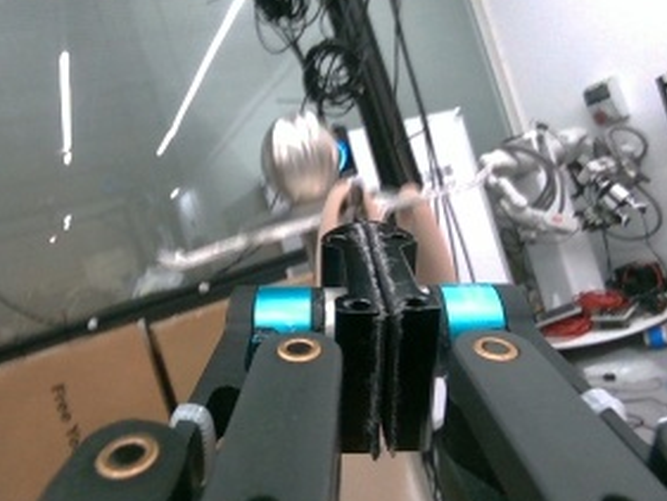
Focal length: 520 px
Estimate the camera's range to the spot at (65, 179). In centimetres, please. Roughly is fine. 261 cm
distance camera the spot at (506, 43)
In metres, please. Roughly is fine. 3.63 m
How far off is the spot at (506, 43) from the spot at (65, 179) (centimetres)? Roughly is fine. 299 cm
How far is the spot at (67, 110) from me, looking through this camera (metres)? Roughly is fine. 2.63 m
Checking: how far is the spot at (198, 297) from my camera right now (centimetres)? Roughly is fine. 116 cm
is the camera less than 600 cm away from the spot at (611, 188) yes
